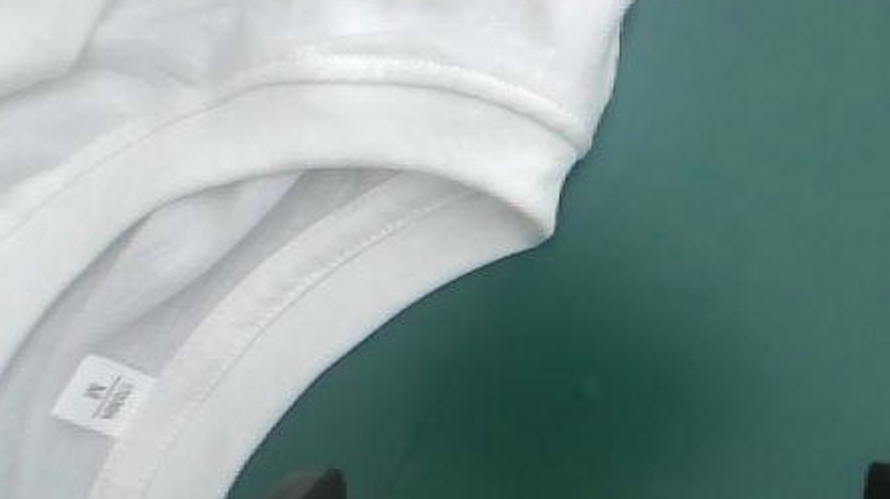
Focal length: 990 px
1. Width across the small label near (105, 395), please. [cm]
1.5 centimetres.
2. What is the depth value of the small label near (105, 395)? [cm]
22.3 centimetres.
